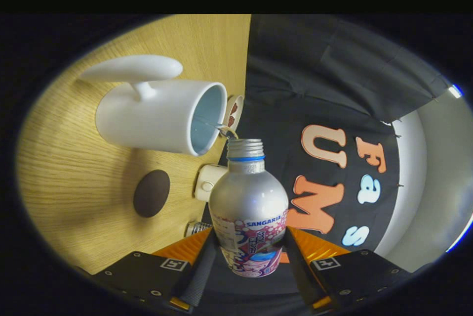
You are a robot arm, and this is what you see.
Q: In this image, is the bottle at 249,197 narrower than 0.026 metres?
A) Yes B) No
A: B
